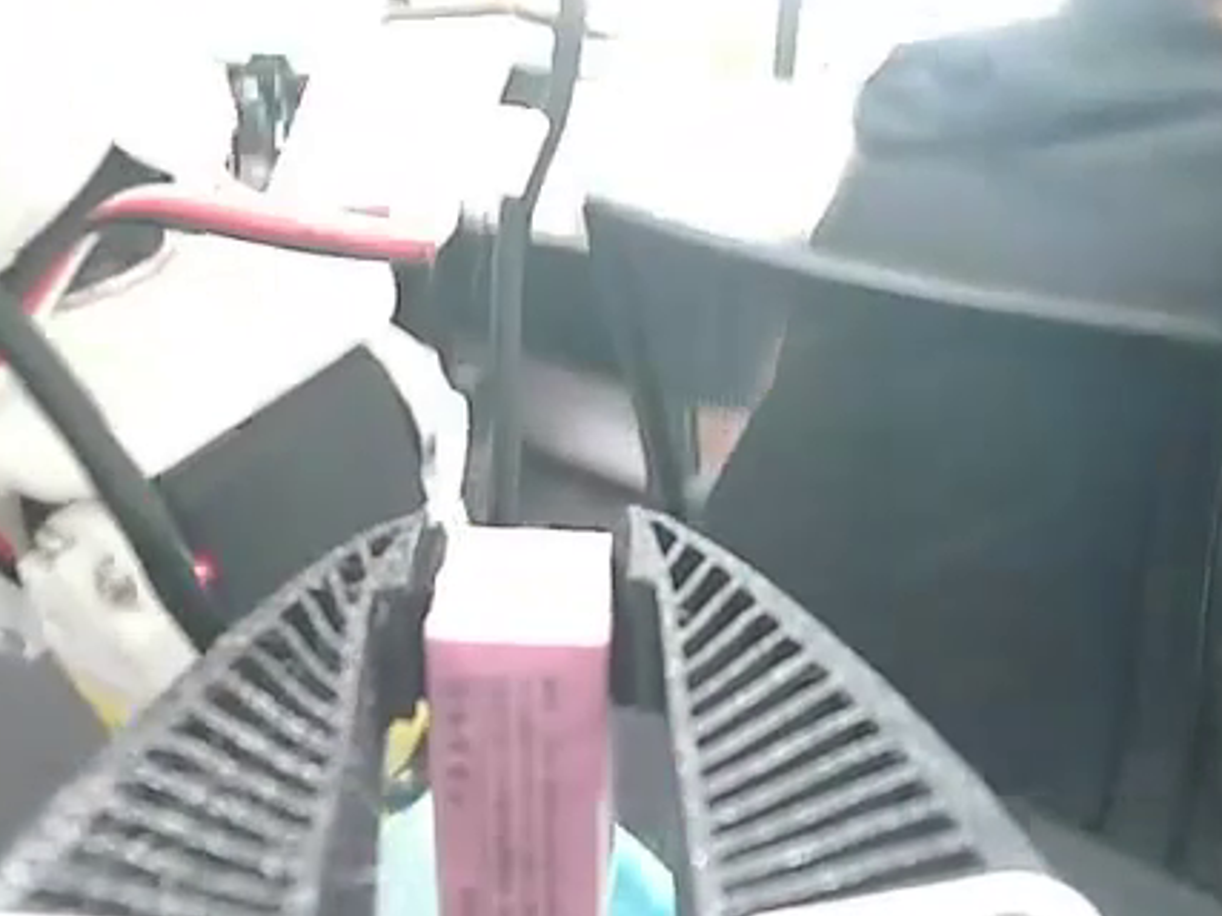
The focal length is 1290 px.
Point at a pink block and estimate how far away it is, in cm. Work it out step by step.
Pixel: (519, 800)
Endpoints: (430, 775), (611, 775)
Span in pixels = 611 − 430 = 181 px
Actual span ≈ 1.8 cm
Depth = focal length × actual span ÷ span in pixels = 1290 × 1.8 ÷ 181 = 12.8 cm
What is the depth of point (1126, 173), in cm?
82.3
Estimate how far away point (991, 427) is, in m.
0.723
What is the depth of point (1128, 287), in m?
0.798
